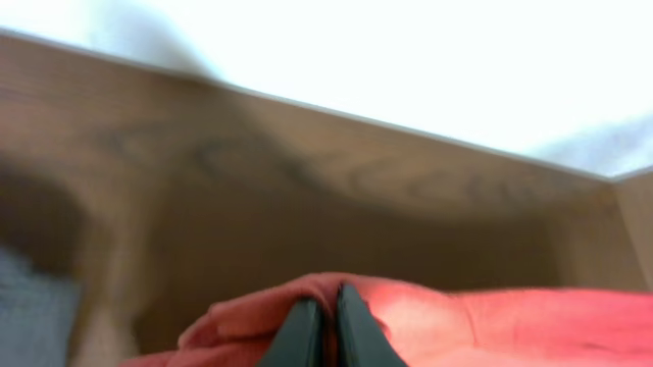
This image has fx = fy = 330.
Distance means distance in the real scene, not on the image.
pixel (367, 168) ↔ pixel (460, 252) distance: 8 inches
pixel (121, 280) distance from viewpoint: 12 inches
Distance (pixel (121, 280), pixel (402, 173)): 15 inches
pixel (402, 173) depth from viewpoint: 20 inches
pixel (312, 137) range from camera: 18 inches
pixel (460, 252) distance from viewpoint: 20 inches
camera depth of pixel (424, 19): 13 inches
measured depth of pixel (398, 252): 18 inches
